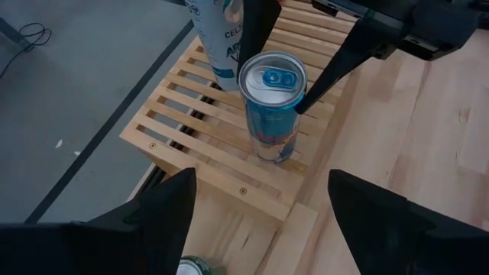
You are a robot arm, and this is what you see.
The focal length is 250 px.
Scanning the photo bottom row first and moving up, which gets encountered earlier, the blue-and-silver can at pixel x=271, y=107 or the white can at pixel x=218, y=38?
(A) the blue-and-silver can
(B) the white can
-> A
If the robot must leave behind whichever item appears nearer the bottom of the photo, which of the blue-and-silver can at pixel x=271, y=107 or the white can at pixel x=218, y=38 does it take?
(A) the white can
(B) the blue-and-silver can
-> A
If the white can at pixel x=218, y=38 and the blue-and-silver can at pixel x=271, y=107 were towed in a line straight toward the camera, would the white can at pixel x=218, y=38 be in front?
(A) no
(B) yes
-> A
